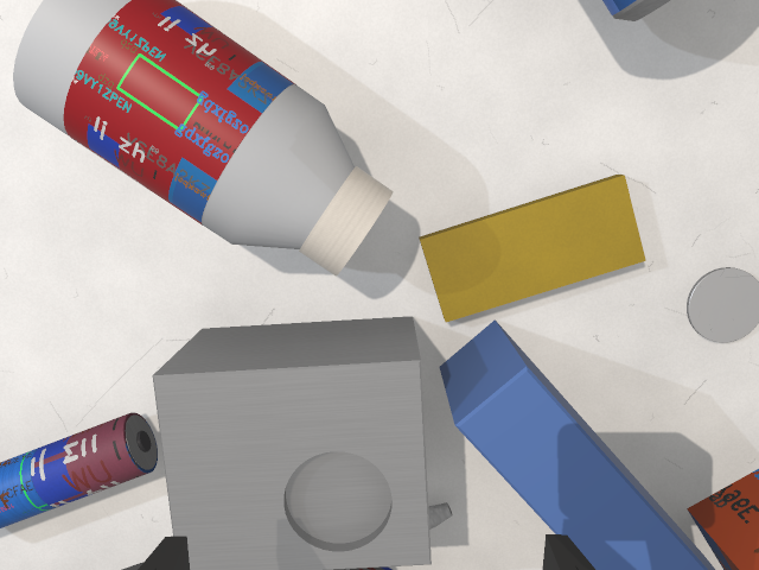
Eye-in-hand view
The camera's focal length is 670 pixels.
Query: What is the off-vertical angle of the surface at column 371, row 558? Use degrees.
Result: 90
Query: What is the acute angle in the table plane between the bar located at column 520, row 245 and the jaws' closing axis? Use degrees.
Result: 18
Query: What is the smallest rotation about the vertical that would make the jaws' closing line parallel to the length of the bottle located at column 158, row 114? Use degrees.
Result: 34
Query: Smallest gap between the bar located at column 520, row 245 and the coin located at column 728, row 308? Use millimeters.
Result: 21
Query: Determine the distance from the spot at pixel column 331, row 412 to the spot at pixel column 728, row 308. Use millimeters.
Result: 139
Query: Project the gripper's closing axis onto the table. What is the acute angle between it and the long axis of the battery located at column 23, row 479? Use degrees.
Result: 22
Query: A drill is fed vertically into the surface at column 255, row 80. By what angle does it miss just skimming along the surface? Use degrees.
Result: 38
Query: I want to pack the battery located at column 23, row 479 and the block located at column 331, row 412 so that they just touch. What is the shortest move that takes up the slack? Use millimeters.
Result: 18
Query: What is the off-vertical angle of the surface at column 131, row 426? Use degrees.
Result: 1
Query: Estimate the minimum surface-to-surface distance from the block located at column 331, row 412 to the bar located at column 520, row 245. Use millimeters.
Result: 10
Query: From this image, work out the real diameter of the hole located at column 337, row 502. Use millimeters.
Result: 30
